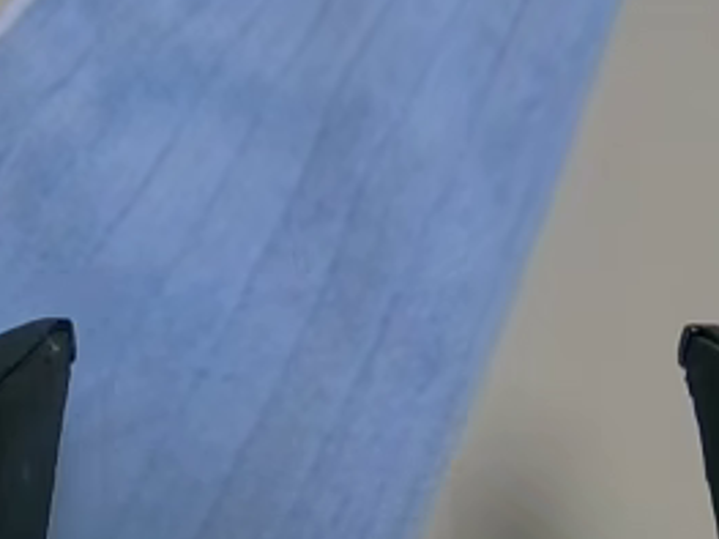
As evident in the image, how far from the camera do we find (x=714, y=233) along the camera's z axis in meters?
0.203

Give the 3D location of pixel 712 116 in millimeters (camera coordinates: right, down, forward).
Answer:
(69, -30, 217)

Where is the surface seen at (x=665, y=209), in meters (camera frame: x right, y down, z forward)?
(0.057, -0.011, 0.205)

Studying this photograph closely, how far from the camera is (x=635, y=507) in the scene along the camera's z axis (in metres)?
0.175

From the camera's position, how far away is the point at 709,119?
21.7 centimetres

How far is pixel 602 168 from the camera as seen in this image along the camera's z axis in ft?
0.684

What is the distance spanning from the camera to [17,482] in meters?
0.091

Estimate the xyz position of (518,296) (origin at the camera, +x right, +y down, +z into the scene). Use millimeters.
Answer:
(27, 5, 191)

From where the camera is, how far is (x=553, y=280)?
194mm

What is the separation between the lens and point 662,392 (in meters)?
0.185

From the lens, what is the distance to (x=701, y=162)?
0.211 m

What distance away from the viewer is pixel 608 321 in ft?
0.628

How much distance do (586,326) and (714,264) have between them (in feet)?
0.094
